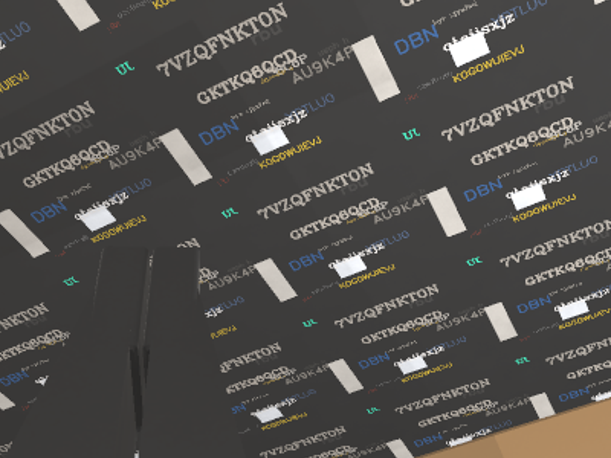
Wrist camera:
Input: Can you tell how far the surface at column 119, row 54 is from the camera in centimetres?
Output: 102.6 cm.
Input: Is the surface at column 54, row 83 nearer to the camera than the surface at column 246, row 306, or the other way round?
Output: The surface at column 54, row 83.
Input: At what distance from the camera does the surface at column 22, row 22 appear in centimetres?
Output: 97.6 cm.
